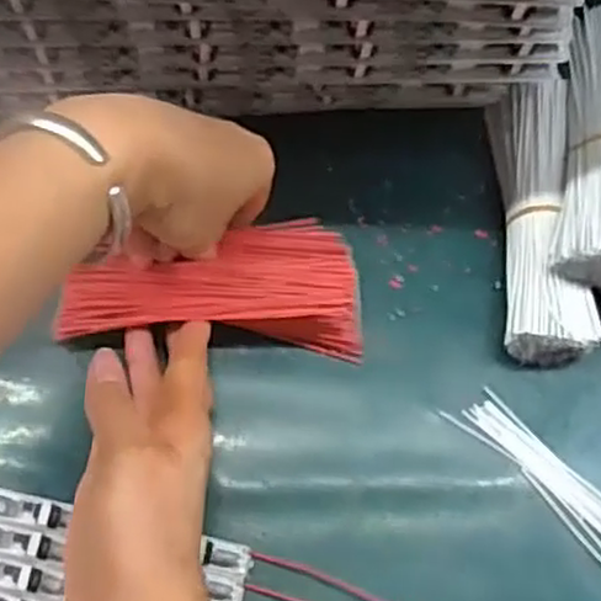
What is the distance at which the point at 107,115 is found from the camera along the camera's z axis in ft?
1.024

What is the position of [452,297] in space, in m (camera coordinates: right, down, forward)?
(0.079, -0.002, 0.470)

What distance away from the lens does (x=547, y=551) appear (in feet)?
1.388

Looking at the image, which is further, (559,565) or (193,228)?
(559,565)

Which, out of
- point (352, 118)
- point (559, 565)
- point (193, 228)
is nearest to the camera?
point (193, 228)

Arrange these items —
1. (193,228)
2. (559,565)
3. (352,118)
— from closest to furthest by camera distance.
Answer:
(193,228), (559,565), (352,118)

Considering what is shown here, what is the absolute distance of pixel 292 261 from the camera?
17.50 inches

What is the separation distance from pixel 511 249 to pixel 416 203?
0.058 metres

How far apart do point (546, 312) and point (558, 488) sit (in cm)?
8.5

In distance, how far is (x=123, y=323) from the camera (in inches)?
17.02

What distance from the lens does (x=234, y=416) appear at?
442 mm

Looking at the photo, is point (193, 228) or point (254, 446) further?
point (254, 446)

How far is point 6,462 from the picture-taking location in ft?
1.411

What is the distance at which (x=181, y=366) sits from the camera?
0.389m

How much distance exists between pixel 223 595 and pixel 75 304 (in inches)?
6.13

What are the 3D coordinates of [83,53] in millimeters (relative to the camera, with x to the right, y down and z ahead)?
(-104, -118, 408)

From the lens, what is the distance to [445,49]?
42.3 cm

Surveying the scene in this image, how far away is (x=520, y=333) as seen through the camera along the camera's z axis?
436mm

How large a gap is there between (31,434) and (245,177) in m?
0.178

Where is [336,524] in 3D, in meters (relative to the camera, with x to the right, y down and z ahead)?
(0.017, 0.107, 0.424)

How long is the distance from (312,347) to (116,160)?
0.179 metres

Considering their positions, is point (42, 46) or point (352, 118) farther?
point (352, 118)

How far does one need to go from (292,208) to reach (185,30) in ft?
0.412
